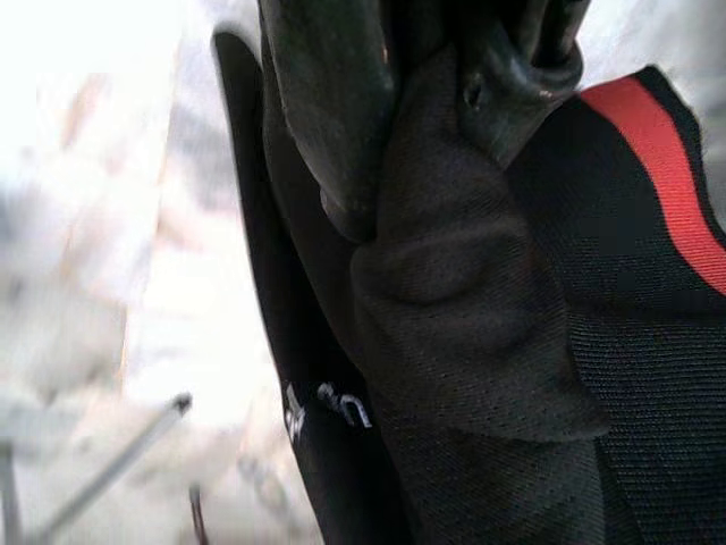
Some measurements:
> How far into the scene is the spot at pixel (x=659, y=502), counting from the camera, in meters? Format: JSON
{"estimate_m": 0.082}
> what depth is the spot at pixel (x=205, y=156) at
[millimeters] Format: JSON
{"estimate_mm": 756}
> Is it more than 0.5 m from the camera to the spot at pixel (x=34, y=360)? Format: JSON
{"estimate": true}
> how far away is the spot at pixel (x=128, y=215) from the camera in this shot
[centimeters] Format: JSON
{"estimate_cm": 79.1}
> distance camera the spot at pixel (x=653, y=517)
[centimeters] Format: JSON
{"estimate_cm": 8.2}
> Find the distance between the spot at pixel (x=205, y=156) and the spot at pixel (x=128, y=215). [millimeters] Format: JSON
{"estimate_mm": 178}
